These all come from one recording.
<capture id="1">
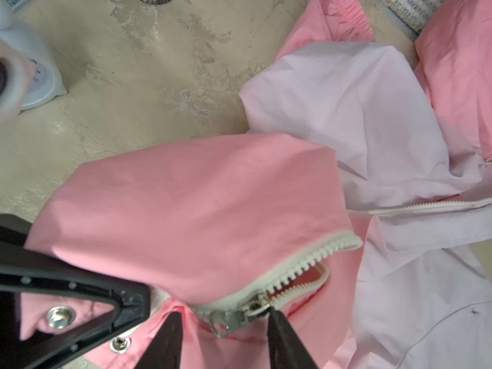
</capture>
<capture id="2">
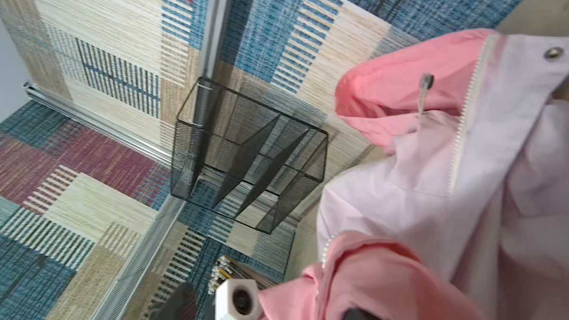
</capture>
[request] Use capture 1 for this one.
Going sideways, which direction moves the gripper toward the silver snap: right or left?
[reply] left
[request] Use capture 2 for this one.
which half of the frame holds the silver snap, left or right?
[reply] right
